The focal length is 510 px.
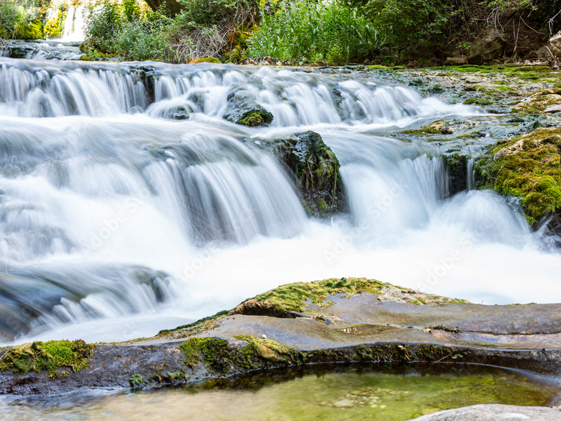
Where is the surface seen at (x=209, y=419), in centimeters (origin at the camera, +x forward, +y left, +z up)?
(186, 26, -76)

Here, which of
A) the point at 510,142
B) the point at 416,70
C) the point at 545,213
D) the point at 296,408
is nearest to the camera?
the point at 296,408

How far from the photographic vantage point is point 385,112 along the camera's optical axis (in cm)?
998

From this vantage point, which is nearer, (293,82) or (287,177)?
(287,177)

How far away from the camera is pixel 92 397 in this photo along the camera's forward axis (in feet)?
6.64

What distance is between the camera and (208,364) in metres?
2.24

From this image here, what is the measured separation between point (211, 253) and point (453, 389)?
3702mm

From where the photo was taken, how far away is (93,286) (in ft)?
13.2

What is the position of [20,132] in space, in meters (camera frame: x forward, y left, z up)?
(6.53, 3.34, 1.00)

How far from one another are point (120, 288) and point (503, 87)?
30.6ft

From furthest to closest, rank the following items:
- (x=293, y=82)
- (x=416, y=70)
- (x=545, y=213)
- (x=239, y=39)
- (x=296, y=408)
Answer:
(x=239, y=39)
(x=416, y=70)
(x=293, y=82)
(x=545, y=213)
(x=296, y=408)

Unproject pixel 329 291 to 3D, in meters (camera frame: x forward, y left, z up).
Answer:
(3.34, -0.32, -0.54)

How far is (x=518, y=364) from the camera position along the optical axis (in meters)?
2.19

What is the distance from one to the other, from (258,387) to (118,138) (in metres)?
5.39

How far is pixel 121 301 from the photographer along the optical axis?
3.95 m

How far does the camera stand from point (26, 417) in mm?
1863

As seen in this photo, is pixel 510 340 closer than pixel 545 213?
Yes

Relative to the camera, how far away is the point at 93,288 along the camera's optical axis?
13.0 ft

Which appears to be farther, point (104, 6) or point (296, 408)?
point (104, 6)

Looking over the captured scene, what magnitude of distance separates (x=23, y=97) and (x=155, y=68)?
103 inches

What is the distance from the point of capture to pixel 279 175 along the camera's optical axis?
256 inches

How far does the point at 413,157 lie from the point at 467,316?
4.69 meters

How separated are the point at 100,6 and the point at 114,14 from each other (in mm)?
2409
